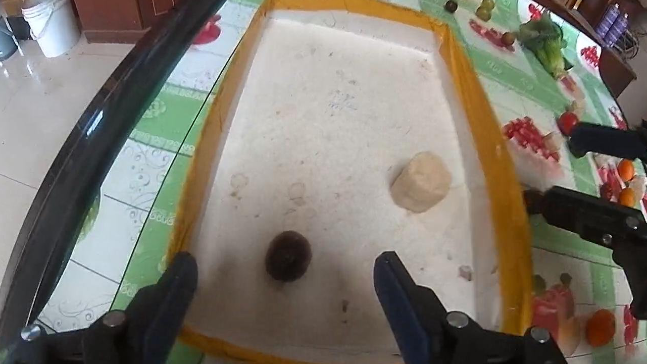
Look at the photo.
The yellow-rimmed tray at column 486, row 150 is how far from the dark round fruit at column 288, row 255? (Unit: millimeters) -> They're about 165 mm apart.
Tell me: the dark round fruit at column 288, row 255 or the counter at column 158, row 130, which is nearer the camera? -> It's the dark round fruit.
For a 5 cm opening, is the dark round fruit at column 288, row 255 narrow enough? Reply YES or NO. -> YES
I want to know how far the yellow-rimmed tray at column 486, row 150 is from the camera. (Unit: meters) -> I'd estimate 0.194 m.
